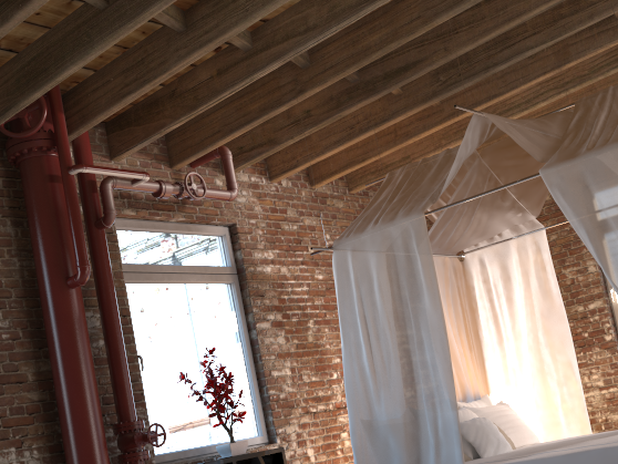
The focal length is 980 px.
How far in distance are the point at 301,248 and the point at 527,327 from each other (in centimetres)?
211

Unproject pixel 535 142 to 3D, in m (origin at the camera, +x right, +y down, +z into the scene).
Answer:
(1.39, -0.55, 6.07)

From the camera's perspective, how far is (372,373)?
20.6 feet

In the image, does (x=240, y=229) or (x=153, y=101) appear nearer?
(x=153, y=101)

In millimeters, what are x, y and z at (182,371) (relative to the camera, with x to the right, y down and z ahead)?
(-932, 1031, 7167)

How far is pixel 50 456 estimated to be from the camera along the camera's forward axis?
19.6 ft

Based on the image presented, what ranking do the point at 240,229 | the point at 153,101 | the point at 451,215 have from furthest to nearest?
the point at 240,229, the point at 451,215, the point at 153,101

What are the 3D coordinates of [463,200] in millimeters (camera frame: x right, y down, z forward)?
(949, -188, 6028)

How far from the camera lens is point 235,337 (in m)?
7.72

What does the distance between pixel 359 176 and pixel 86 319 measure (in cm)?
362

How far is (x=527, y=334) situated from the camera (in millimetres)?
7598

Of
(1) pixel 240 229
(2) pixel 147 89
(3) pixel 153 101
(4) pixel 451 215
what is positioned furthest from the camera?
(1) pixel 240 229

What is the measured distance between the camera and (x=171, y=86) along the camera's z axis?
22.2 ft

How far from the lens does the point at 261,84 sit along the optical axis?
703 centimetres

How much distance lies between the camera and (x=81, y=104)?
642 centimetres

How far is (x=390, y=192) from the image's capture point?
7.00m

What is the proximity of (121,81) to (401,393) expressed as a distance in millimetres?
2645

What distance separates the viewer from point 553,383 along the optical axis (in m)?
7.51

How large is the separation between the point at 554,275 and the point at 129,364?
330cm

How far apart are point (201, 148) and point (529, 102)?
2855 mm

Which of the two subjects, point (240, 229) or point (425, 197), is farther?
point (240, 229)

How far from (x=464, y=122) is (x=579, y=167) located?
124 inches

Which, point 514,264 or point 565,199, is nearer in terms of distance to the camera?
point 565,199
